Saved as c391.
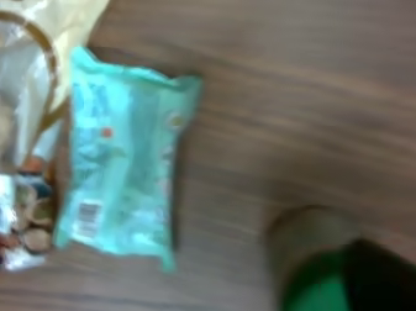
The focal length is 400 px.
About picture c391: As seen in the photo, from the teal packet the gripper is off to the right.
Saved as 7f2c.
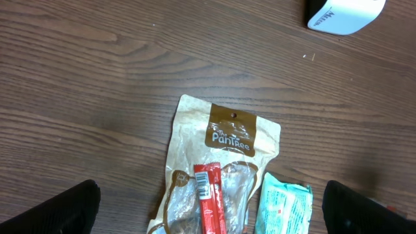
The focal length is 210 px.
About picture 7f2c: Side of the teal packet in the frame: right.
